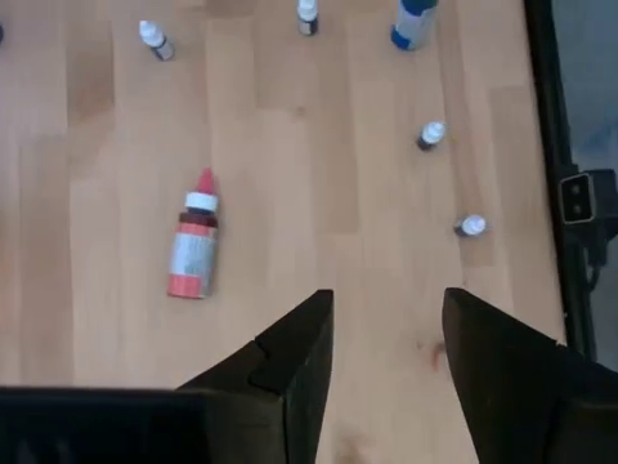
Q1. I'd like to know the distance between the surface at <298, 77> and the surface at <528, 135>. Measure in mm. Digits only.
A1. 248

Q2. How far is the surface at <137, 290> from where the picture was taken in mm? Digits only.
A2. 409

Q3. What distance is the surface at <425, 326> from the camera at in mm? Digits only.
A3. 402

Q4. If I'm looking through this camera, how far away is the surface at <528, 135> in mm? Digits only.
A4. 422

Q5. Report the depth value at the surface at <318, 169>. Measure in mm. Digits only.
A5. 420

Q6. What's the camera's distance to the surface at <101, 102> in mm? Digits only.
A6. 429

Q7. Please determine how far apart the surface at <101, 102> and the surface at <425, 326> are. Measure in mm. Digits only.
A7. 391

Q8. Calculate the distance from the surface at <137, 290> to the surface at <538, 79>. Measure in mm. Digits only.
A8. 464

